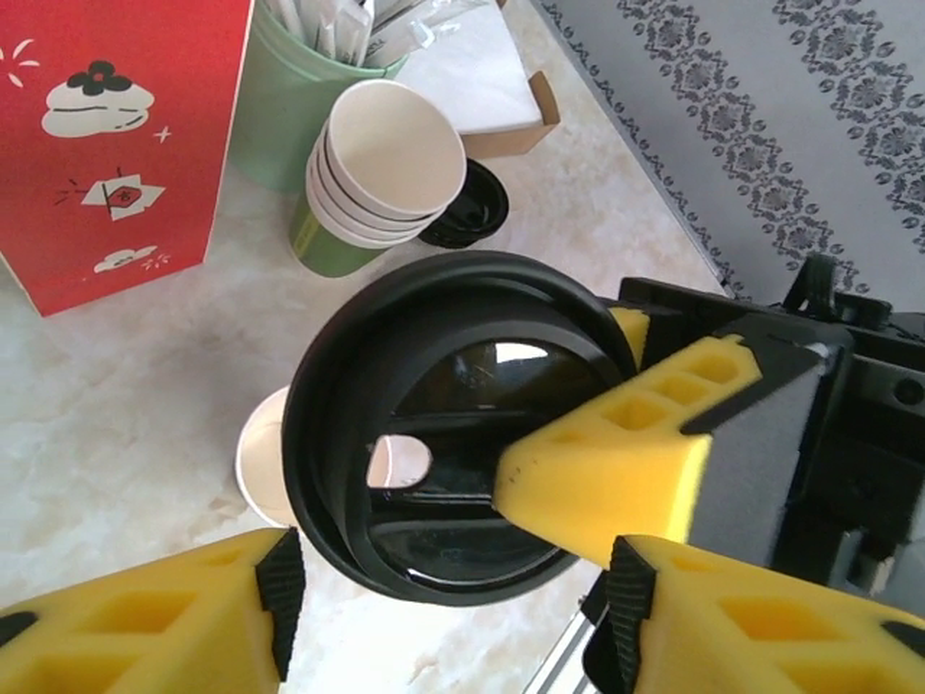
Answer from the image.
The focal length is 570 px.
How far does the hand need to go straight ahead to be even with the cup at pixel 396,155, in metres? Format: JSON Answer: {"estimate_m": 0.328}
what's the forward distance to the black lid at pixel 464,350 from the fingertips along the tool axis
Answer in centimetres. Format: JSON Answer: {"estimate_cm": 3.6}
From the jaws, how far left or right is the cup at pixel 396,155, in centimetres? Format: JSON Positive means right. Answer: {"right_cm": -4.1}
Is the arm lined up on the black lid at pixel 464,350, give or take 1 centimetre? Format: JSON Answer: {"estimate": false}
